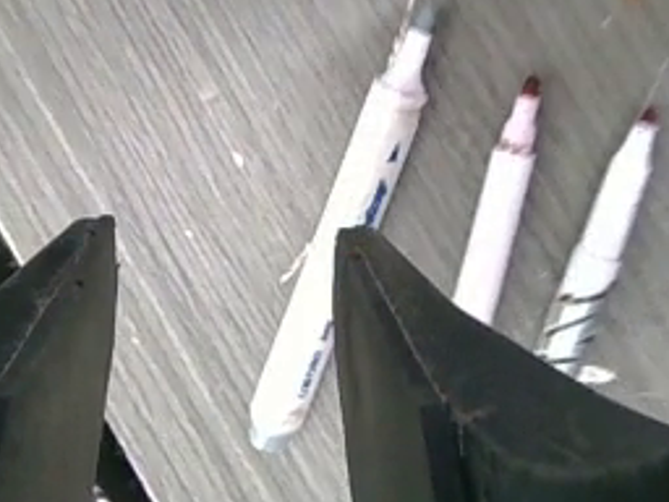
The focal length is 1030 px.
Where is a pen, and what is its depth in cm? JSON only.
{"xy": [393, 108], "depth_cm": 22.7}
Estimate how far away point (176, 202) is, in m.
0.25
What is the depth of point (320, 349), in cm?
24.4
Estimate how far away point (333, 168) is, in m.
0.24
